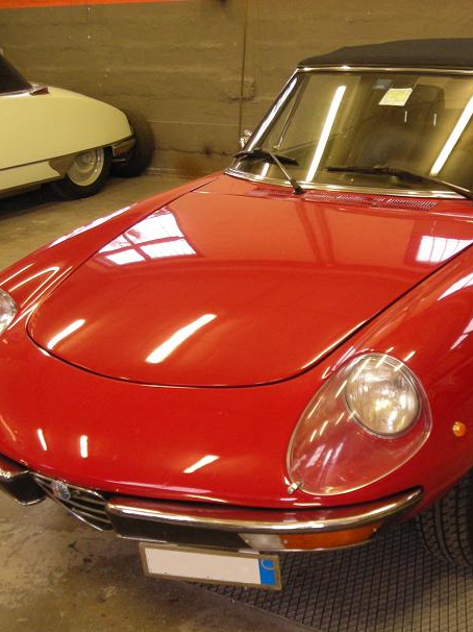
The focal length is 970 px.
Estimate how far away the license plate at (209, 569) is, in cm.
224.0
